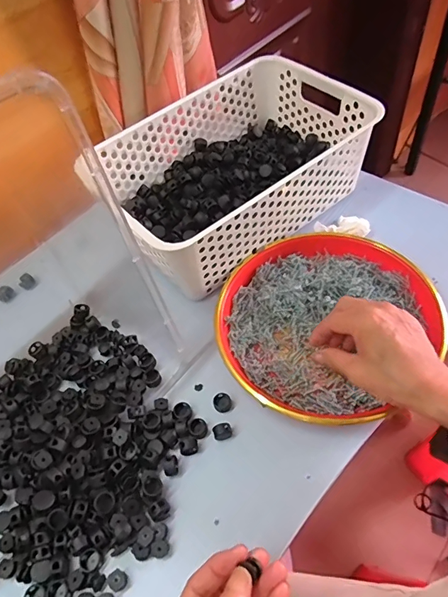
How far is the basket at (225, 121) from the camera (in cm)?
52.4
